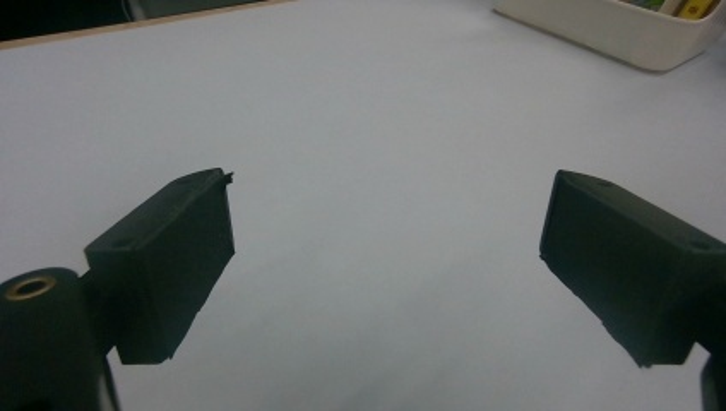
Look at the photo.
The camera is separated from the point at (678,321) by 6.6cm.
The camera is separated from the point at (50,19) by 156.1cm.
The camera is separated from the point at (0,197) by 19.3cm.
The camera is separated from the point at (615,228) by 7.4cm.
